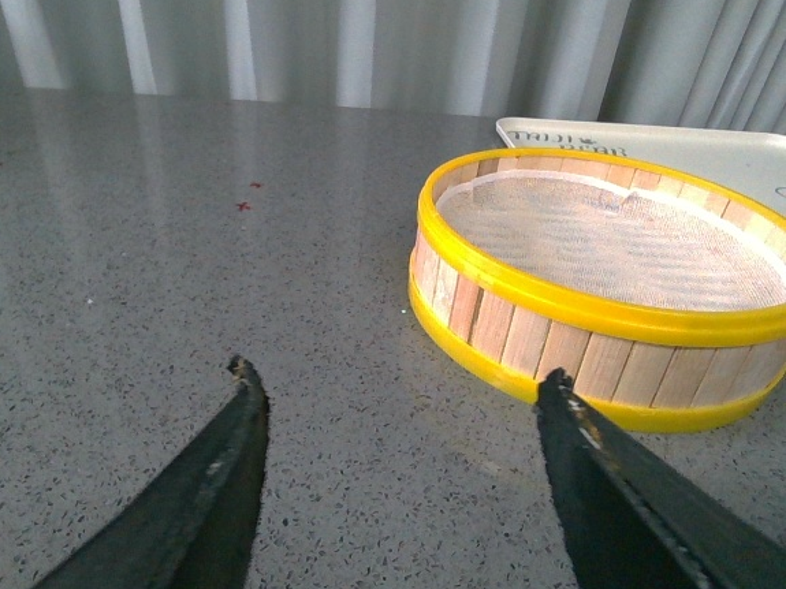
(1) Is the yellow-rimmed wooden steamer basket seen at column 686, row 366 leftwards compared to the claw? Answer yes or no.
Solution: no
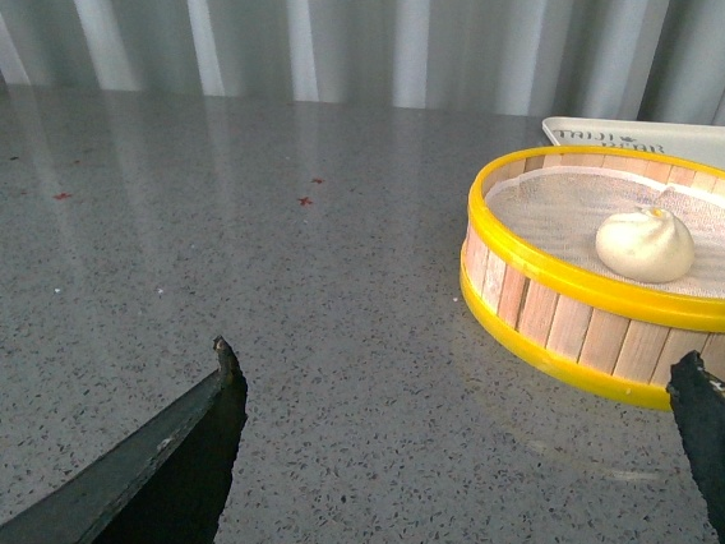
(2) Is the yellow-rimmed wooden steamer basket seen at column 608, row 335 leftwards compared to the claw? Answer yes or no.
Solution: no
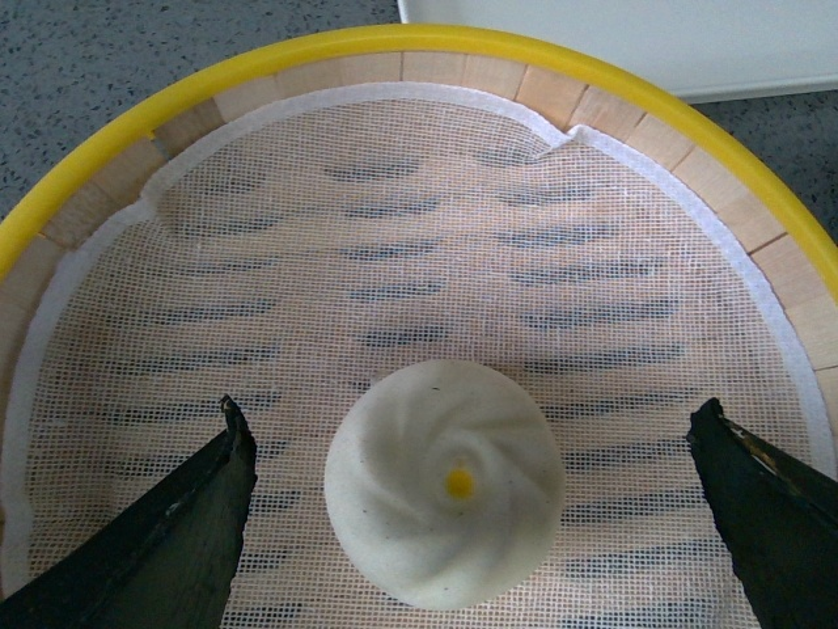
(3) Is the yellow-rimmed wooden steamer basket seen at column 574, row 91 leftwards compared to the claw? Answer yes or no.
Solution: no
